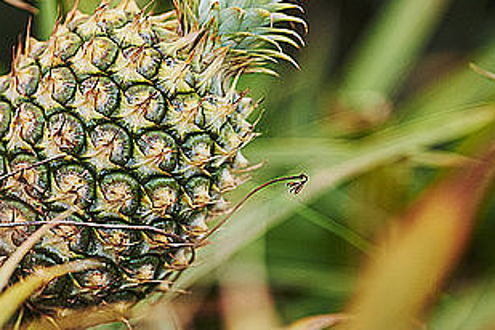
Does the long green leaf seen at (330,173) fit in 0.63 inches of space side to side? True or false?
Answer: False.
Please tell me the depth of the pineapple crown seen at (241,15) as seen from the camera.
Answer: 0.54 metres.
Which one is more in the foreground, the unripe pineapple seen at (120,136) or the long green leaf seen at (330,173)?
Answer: The unripe pineapple.
